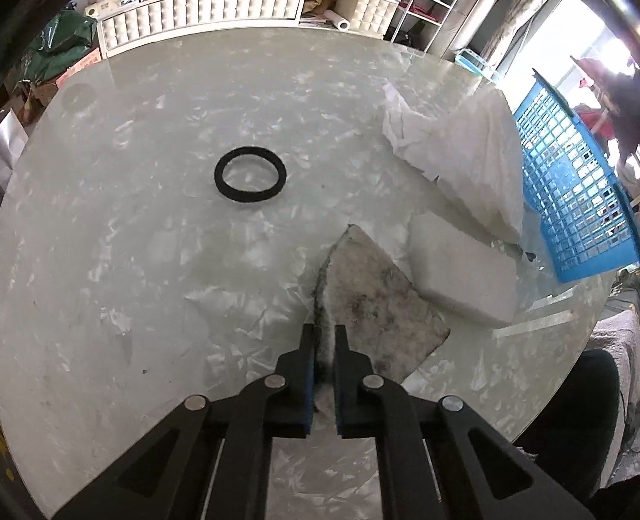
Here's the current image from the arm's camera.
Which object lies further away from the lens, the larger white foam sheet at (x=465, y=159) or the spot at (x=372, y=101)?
spot at (x=372, y=101)
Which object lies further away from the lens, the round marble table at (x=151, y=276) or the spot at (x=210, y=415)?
round marble table at (x=151, y=276)
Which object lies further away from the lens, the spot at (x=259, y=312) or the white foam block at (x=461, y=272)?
white foam block at (x=461, y=272)
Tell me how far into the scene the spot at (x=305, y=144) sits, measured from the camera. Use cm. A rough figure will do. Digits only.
18
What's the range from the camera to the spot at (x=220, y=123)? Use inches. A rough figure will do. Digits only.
7
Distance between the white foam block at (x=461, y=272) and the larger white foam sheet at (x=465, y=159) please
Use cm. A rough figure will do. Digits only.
8
